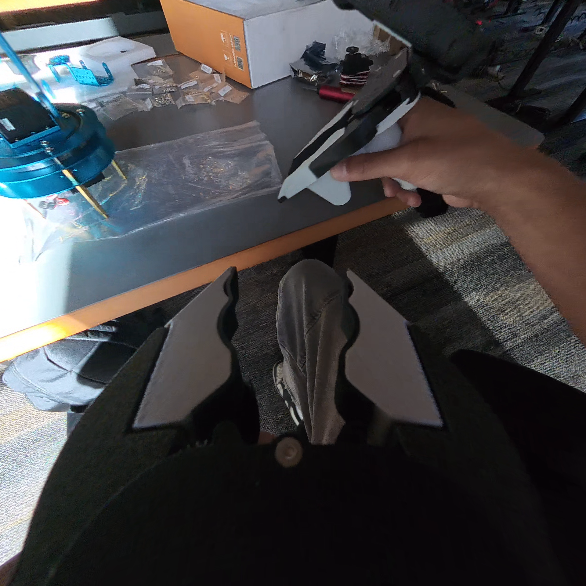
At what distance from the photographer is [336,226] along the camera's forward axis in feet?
0.934

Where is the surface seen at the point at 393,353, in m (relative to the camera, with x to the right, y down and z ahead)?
(0.033, 0.020, 0.080)

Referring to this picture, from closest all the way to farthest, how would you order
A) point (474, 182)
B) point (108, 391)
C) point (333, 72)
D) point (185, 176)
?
point (108, 391) → point (474, 182) → point (185, 176) → point (333, 72)

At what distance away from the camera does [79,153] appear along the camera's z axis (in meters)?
0.230

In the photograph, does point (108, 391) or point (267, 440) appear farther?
point (267, 440)

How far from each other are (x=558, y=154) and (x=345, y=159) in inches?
89.21

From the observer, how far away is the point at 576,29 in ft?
8.867

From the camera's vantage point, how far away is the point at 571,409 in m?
0.218

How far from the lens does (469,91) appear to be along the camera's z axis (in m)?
2.054

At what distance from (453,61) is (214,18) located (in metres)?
0.451

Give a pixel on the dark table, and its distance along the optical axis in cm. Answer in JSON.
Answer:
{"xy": [203, 241], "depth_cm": 26.1}

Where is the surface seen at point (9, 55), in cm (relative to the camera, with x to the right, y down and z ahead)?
(-22.6, -18.9, 19.6)

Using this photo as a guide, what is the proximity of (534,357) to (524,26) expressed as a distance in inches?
167.26

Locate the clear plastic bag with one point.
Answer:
(196,168)

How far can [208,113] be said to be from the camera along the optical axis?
0.400m

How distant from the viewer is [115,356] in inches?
26.10

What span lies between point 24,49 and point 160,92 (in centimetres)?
107.9

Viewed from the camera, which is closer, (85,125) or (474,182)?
(474,182)

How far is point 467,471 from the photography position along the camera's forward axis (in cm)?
5.2
